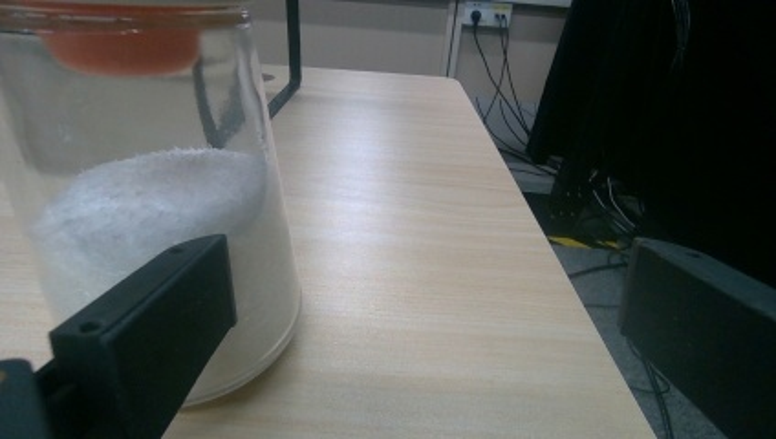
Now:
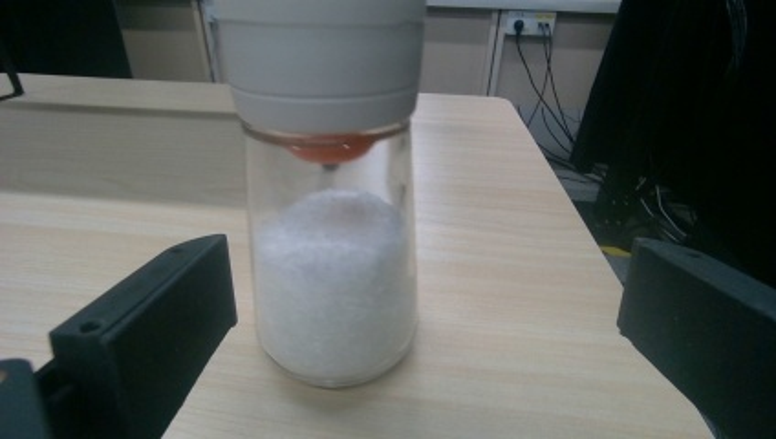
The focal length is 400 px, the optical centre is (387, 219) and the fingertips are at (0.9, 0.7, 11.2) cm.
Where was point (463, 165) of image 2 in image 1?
[400, 140]
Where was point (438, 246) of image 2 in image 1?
[354, 225]
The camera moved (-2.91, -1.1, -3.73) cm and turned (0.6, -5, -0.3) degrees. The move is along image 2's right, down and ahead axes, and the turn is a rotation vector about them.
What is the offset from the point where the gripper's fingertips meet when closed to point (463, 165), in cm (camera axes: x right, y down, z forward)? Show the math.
Same point in image 1: (400, 140)
Lens distortion: small
With the camera's turn undone = (400, 140) rotated by (-0.6, 5, 0.3) degrees = (435, 144)
Shift in x = 435 − 463 = -28 px
Pixels from centre = 435 − 387 = 48 px
Depth = (focal length × move right − pixels from centre × move ahead) ÷ shift = (400 × (-2.91) − 48 × (-3.73)) ÷ (-28) = (-1164 − (-179.04)) ÷ (-28) = -984.96 ÷ (-28) = 35.2 cm
Right of the camera = (x − centre x) × depth ÷ focal length = (463 − 387) × 35.2 ÷ 400 = 6.7 cm
Down from the camera = (y − centre y) × depth ÷ focal length = (165 − 219) × 35.2 ÷ 400 = -4.8 cm
From the fingertips = (right, down, depth) − fingertips = (6.7, -4.8, 35.2) − (0.9, 0.7, 11.2) = (5.8, -5.5, 24.0) cm
Between the fingers? no
